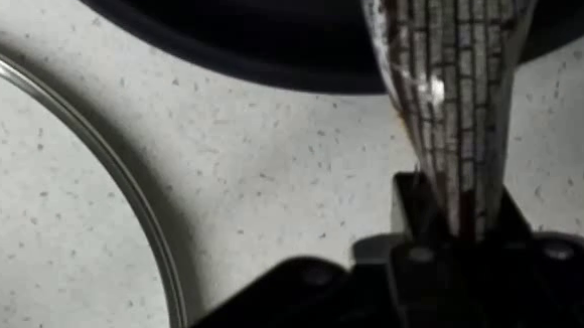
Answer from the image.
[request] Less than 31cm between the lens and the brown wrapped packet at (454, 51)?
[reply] Yes
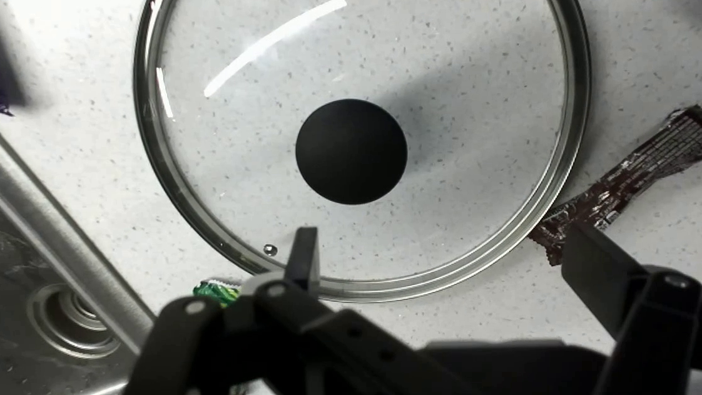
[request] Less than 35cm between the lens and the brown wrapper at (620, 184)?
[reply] Yes
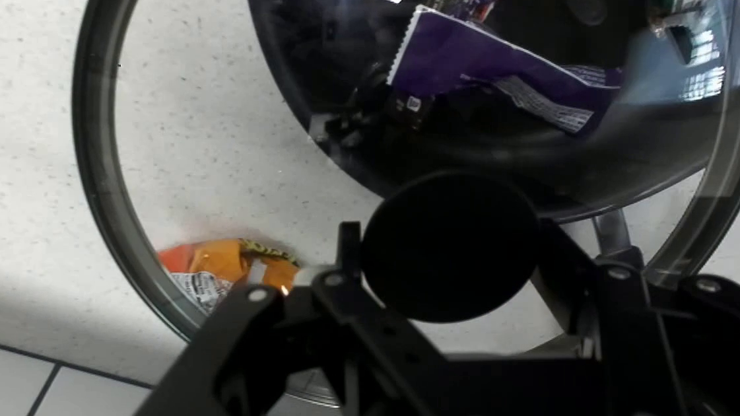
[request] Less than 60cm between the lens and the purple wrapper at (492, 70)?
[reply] Yes
